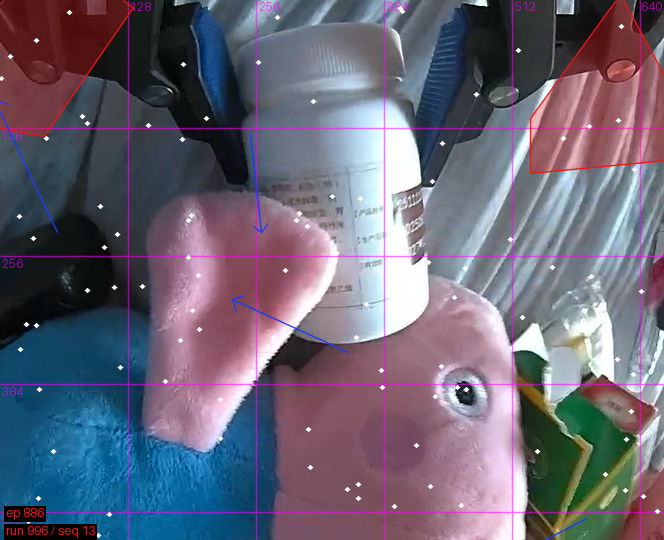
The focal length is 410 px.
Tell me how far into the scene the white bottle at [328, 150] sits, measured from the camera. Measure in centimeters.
The white bottle at [328, 150] sits about 9.0 centimeters away.
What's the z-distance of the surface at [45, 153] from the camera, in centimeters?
Close to 10.5 centimeters.
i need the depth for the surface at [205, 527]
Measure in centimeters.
It's roughly 7.7 centimeters from the lens.
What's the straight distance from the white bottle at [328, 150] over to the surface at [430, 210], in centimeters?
I'd say 5.4 centimeters.
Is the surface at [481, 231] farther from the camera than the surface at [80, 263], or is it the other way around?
The surface at [481, 231] is the more distant one.
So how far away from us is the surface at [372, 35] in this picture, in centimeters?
Close to 8.7 centimeters.
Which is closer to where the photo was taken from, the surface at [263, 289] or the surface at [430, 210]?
Pretty sure it's the surface at [263, 289].
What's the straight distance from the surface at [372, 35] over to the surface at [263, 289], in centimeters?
roughly 6.5 centimeters
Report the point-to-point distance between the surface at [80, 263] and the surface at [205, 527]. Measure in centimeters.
It's about 8.2 centimeters.
